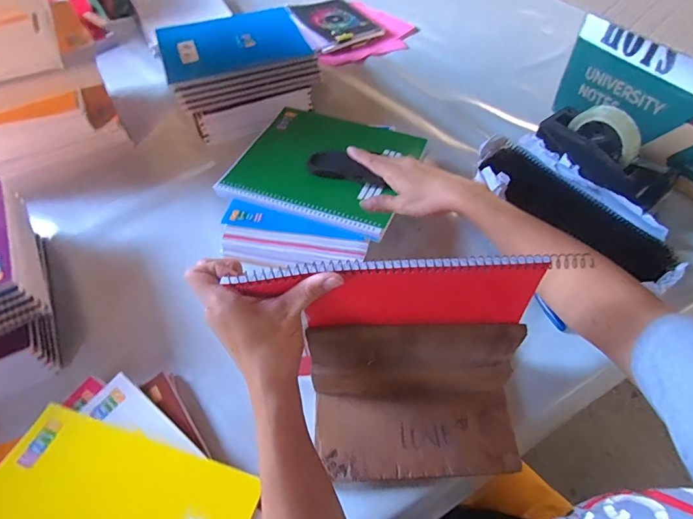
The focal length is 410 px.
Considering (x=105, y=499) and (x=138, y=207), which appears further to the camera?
(x=138, y=207)

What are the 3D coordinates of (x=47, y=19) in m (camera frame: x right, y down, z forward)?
(-0.421, -0.340, 0.614)

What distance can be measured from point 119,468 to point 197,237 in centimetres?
31.2

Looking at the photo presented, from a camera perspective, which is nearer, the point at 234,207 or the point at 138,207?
the point at 234,207

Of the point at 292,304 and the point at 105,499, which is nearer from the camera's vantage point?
the point at 292,304

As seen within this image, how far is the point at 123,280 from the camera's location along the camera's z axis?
1.926 ft

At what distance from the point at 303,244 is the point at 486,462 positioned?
33.6cm

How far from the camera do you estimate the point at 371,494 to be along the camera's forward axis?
0.42 meters

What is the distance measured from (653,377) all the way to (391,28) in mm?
961

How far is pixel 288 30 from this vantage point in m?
0.75

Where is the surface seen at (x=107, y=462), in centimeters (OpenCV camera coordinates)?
(-22.9, 19.6, 41.4)

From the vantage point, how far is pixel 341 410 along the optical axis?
1.467 feet

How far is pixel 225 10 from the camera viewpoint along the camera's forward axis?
0.98 m

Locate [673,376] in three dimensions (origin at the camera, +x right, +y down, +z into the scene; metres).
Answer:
(0.234, 0.084, 0.282)

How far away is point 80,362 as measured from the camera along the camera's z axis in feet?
1.74

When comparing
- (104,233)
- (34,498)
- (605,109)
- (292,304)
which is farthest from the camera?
(104,233)

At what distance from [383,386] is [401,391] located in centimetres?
2.0

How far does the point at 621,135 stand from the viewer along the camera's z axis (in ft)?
1.82

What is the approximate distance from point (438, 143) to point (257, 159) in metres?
0.32

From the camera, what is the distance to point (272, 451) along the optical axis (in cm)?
31.1

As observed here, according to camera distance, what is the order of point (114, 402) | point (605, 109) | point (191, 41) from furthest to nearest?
point (191, 41)
point (605, 109)
point (114, 402)

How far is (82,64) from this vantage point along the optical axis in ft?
2.18

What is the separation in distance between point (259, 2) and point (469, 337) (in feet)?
3.54
